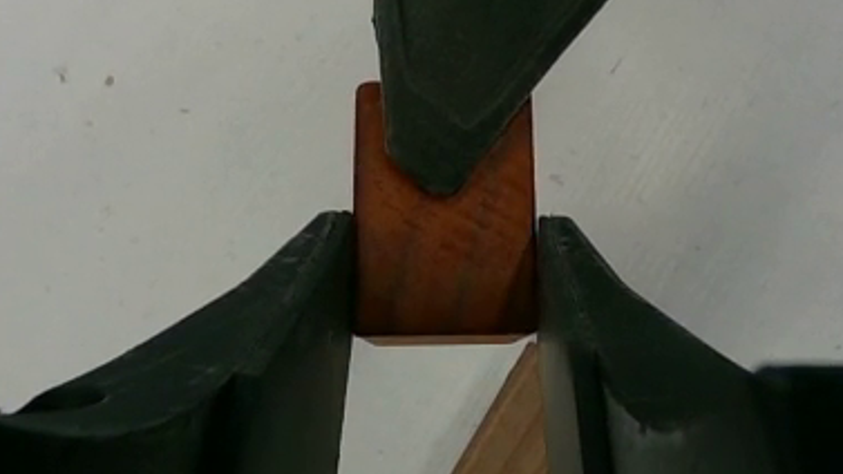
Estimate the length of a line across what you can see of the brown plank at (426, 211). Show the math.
Physical span ≈ 3.0 cm
Opposite edges: (354, 213), (533, 210)
Span in pixels = √((533 - 354)² + (213 - 210)²) = 179 px
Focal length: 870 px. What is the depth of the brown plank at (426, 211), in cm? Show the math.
Distance = focal length × physical span / span in pixels = 870 × 3.0 / 179 = 14.6 cm
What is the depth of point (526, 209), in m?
0.147
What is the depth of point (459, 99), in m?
0.147
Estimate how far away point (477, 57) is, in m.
0.147
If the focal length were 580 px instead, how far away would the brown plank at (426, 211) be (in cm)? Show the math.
Distance = focal length × physical span / span in pixels = 580 × 3.0 / 179 = 9.7 cm
